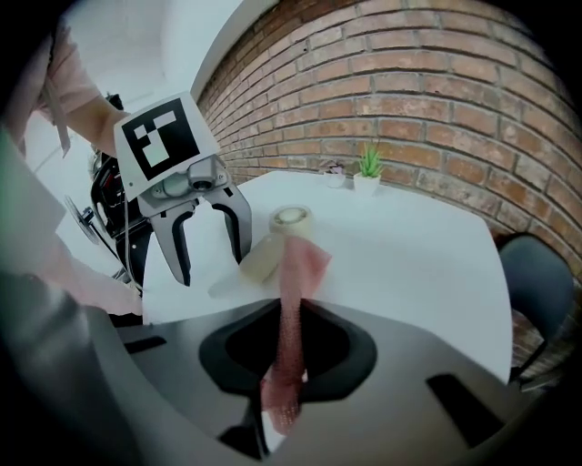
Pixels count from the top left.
* **distance camera to pixel <316, 112>:** 356 mm
* **pixel <406, 156> camera range:** 260 mm
* **pixel <293, 177> depth from viewpoint:** 509 mm
